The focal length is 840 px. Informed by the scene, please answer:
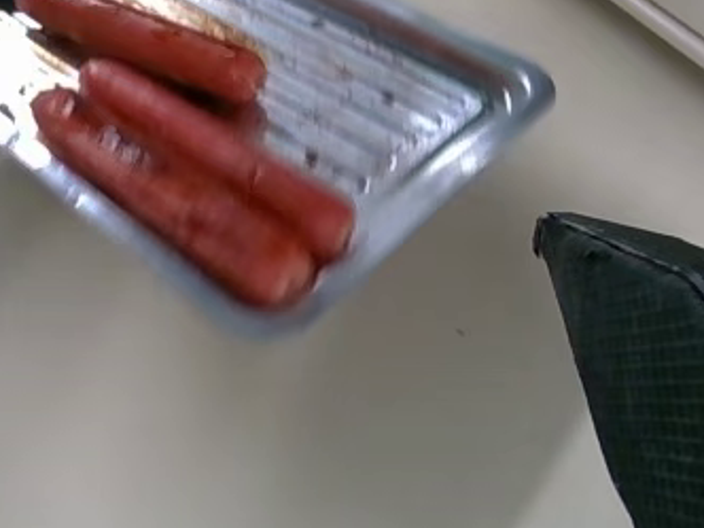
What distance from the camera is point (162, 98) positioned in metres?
0.256

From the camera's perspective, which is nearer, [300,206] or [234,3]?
[300,206]

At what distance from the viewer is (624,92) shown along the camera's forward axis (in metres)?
0.331

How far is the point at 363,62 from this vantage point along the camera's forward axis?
0.302m

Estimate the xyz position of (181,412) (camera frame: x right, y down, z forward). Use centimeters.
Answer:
(-5.1, 4.4, 24.9)

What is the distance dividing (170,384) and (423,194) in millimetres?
96

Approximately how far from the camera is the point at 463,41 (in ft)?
0.988

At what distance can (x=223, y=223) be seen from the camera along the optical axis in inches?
8.91

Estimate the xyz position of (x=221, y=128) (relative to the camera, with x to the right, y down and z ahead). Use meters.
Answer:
(-0.039, -0.041, 0.247)

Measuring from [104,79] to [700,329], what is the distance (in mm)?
224

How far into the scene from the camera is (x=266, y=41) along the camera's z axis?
12.18 inches

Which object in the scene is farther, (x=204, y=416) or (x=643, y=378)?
(x=204, y=416)

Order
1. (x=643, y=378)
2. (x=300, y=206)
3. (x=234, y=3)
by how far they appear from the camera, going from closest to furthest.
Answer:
1. (x=643, y=378)
2. (x=300, y=206)
3. (x=234, y=3)

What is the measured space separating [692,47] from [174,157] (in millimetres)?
184

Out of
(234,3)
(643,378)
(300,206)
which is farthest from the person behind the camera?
(234,3)

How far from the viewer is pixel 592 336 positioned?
0.097m

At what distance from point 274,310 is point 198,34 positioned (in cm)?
10.6

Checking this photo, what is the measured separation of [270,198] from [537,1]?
0.652ft

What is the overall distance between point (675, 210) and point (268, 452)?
157 mm

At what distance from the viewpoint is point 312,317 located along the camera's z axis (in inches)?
8.84

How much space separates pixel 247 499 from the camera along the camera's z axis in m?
0.230

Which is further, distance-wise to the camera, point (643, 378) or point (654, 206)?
point (654, 206)

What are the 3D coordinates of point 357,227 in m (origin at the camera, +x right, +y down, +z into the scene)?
(0.001, -0.011, 0.247)
